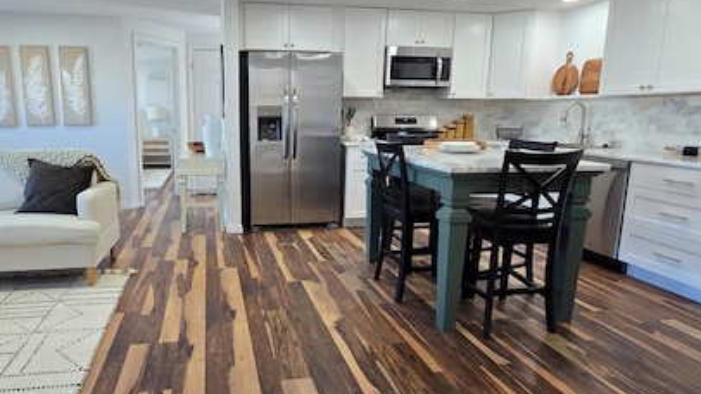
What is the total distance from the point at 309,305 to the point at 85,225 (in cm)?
162

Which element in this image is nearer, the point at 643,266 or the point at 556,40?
the point at 643,266

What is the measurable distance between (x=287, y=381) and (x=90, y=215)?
1.93 m

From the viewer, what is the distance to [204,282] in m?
3.20

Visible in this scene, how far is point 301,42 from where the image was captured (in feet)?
15.3

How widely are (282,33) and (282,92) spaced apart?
24.5 inches

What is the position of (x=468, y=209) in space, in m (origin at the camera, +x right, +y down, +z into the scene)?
(0.65, 0.08, 2.72)

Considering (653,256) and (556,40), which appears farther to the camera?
(556,40)

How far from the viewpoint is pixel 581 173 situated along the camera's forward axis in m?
2.75

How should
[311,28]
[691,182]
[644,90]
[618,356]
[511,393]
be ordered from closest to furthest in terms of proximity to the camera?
[511,393]
[618,356]
[691,182]
[644,90]
[311,28]

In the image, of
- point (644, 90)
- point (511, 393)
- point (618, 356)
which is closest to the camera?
point (511, 393)

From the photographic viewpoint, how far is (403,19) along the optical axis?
16.4 ft

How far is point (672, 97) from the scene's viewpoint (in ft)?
13.4

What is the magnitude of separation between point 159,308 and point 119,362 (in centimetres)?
63

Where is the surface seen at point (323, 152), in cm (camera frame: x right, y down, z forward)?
(-30, -45, 473)

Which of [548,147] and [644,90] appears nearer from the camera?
[548,147]

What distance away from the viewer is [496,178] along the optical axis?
2.58m

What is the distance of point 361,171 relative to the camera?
4.86 meters

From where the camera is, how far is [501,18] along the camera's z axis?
204 inches

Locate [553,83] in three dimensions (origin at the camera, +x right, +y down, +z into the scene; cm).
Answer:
(204, -116, 509)

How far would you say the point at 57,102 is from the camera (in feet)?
16.5

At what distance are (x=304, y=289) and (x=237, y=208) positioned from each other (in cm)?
172

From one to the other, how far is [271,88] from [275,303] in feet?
7.69
